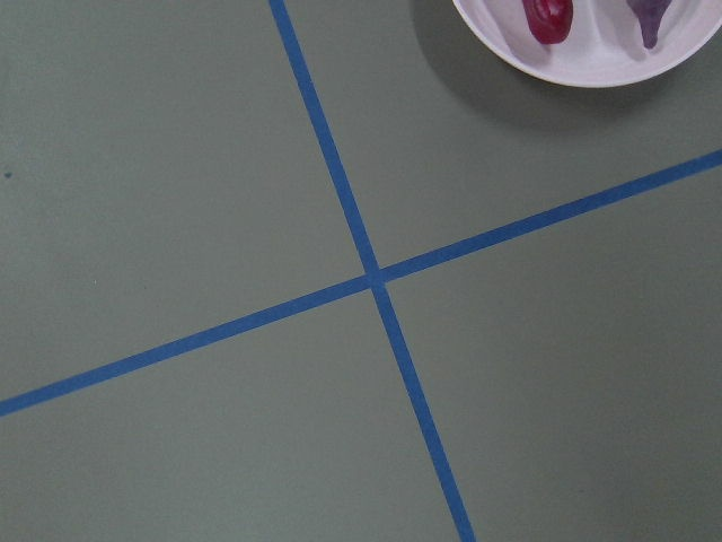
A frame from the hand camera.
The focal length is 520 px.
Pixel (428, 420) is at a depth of 360 millimetres.
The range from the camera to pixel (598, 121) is 357 millimetres.
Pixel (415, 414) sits 360 millimetres from the camera.
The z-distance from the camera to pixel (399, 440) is 360 millimetres.
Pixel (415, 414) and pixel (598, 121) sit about 236 millimetres from each other.
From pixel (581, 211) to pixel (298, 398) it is 232 millimetres.
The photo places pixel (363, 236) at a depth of 361 millimetres.
